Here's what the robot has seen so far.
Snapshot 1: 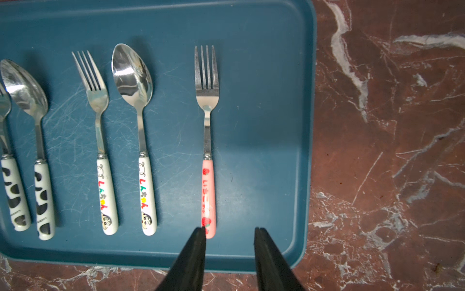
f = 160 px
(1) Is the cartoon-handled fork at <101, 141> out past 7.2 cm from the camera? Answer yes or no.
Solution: yes
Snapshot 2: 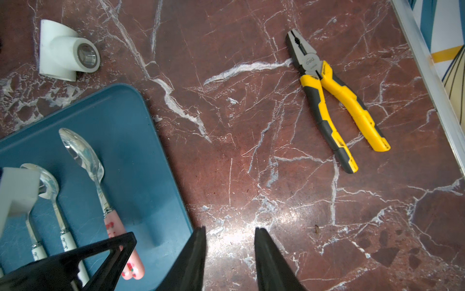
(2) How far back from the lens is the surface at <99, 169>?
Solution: 22.4 cm
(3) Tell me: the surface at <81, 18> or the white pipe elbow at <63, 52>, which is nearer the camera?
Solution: the white pipe elbow at <63, 52>
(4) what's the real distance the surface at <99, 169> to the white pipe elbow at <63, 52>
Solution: 14.1 cm
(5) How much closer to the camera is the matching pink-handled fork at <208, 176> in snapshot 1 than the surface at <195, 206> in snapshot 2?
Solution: 5.8 cm
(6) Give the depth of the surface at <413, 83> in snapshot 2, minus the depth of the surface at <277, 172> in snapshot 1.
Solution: 2.9 cm
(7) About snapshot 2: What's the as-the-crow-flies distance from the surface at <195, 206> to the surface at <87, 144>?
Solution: 14.4 cm
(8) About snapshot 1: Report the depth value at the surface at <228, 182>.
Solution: 17.8 cm
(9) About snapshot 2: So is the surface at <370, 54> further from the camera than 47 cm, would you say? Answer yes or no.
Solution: no
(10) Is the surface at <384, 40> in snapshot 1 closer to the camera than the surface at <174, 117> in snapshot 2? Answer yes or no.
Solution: yes
